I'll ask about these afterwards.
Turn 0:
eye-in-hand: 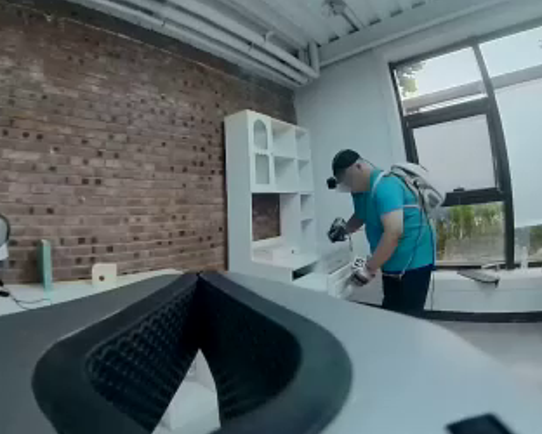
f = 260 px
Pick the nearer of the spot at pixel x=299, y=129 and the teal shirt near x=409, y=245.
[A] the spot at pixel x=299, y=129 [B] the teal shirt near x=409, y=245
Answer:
B
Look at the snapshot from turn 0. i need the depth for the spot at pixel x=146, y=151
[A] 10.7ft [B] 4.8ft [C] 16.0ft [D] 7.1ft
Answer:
B
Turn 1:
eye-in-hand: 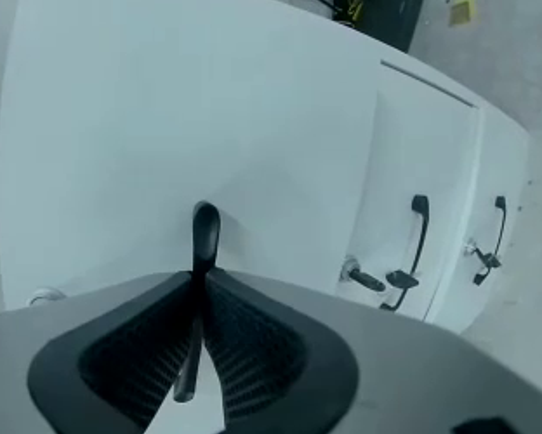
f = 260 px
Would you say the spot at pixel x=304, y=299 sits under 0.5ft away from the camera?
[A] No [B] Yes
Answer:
B
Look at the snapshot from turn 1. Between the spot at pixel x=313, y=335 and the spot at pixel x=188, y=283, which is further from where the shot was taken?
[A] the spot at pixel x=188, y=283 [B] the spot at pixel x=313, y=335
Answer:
A
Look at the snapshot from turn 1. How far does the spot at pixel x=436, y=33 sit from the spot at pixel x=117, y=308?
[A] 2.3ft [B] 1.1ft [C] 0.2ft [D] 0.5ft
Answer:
A
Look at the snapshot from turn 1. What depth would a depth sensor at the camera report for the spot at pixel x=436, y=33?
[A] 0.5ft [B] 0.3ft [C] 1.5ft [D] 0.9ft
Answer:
C
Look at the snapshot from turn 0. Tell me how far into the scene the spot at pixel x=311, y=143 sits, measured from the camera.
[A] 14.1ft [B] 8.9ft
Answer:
B
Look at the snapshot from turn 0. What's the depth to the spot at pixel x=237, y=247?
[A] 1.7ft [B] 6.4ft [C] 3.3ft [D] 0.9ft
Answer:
B
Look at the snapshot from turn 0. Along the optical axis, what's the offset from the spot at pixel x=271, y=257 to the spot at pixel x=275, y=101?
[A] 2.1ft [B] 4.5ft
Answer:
A
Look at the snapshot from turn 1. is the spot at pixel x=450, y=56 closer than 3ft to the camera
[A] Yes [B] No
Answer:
A
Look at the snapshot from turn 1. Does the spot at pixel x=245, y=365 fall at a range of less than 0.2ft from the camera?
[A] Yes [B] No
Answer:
B
